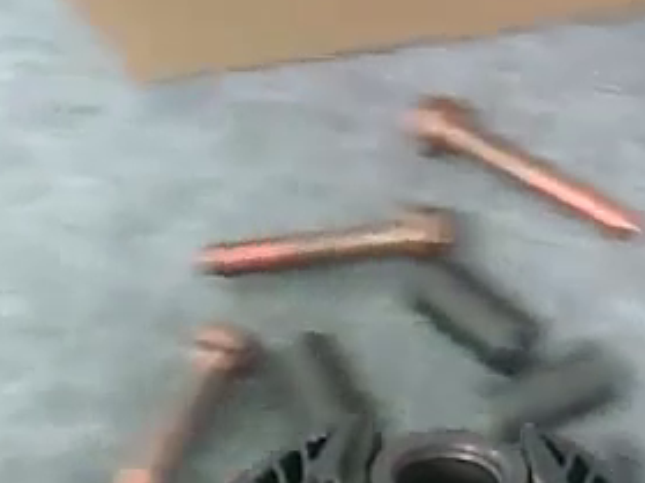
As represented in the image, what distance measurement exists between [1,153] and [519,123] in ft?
0.568

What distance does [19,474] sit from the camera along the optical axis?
310 millimetres

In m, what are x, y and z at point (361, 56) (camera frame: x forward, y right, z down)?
(0.352, 0.013, -0.061)

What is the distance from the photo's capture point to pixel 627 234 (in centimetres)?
28.8

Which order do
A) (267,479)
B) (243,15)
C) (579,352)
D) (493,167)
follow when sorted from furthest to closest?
1. (243,15)
2. (493,167)
3. (579,352)
4. (267,479)

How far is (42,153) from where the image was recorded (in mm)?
369

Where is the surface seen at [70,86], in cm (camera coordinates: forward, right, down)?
(38.0, -8.4, -5.2)

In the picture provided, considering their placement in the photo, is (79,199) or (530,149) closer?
(530,149)

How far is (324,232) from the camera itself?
1.019 feet

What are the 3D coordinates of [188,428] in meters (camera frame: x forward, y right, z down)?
(0.293, -0.036, 0.051)

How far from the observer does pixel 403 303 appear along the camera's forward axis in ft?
0.992

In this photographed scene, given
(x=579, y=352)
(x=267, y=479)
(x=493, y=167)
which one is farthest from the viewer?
(x=493, y=167)

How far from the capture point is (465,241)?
307mm

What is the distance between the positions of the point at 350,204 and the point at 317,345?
5.6 cm

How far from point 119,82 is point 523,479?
0.927 ft

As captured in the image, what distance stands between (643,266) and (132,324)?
15.2 cm

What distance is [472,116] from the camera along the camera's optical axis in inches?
12.91

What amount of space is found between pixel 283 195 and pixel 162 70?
6.5 cm

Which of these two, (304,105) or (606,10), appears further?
(304,105)

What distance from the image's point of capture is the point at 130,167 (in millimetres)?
356

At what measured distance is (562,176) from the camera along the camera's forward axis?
29.8cm

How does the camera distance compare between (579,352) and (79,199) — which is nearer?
(579,352)

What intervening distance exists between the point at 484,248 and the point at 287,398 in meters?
0.071
